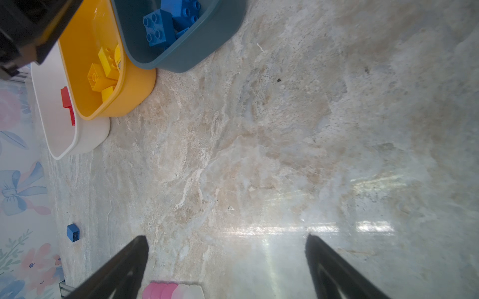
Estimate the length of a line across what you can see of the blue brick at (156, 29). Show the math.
Actual span ≈ 3.6 cm
Edges: (146, 31), (173, 26)
Span in the image = √((173 - 146)² + (31 - 26)²) = 27 px
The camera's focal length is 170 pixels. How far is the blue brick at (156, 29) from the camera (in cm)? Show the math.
Depth = focal length × actual span / span in the image = 170 × 3.6 / 27 = 22.7 cm
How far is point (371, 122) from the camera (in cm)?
15.5
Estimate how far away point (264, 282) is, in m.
0.219
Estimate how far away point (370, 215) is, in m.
0.160
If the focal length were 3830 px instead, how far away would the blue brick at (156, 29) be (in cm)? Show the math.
Depth = focal length × actual span / span in the image = 3830 × 3.6 / 27 = 510.7 cm
